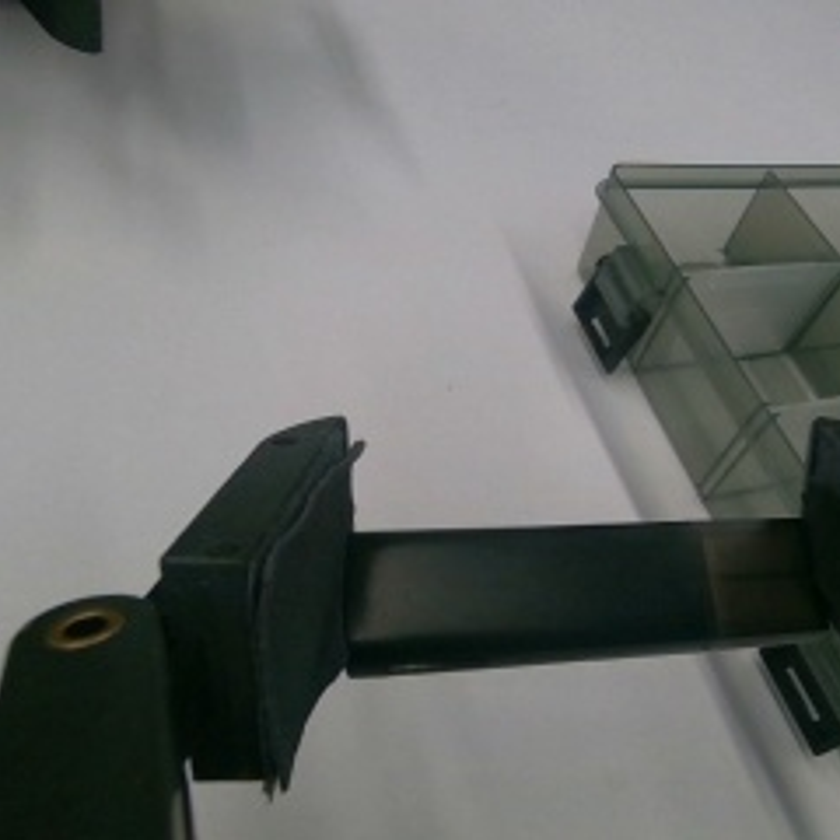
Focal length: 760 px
true length of the black bar at column 523, row 596:
5 centimetres.
